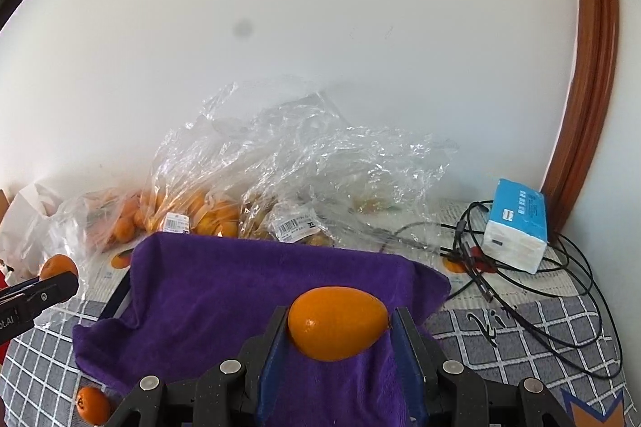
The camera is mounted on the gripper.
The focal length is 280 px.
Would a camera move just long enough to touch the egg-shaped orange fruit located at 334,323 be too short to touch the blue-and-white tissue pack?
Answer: Yes
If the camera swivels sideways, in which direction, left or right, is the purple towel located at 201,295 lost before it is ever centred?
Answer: Right
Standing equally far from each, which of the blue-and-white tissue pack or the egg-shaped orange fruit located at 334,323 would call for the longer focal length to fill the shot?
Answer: The egg-shaped orange fruit
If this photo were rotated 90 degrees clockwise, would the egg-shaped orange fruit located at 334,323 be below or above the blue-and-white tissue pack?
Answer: Above
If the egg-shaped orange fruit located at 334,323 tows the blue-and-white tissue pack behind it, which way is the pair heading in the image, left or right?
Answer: Left
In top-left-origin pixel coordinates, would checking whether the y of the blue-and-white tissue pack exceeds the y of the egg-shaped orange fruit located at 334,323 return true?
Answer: No
